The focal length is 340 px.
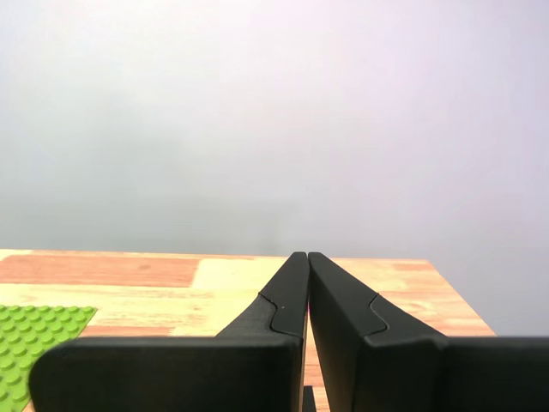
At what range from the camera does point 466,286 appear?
1161 mm

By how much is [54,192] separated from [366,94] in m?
0.969

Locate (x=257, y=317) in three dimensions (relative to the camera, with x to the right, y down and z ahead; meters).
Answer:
(-0.004, 0.021, 0.064)

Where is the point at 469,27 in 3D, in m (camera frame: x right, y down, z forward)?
(0.505, -0.477, 0.894)

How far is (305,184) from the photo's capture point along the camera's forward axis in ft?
3.389

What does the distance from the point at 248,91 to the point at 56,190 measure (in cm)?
65.5

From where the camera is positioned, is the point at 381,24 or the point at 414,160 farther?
the point at 414,160

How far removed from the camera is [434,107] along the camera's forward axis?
96.2 cm

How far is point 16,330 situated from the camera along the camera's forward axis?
35.4 centimetres

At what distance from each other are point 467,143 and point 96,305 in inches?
40.43

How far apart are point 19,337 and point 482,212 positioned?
117.4 cm

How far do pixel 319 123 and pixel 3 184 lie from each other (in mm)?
959

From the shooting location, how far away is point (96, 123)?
956 mm

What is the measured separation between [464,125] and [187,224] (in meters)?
0.885

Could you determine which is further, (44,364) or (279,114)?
(279,114)

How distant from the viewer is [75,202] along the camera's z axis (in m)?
1.032

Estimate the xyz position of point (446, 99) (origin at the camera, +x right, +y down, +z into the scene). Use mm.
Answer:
(473, -302, 956)

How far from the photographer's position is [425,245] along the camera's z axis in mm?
1107

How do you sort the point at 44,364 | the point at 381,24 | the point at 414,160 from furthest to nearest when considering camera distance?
the point at 414,160
the point at 381,24
the point at 44,364

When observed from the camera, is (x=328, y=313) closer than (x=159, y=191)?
Yes

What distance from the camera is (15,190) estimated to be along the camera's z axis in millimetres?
1011

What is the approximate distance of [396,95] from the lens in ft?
3.117

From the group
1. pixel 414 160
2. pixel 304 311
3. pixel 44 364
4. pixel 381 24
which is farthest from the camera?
pixel 414 160
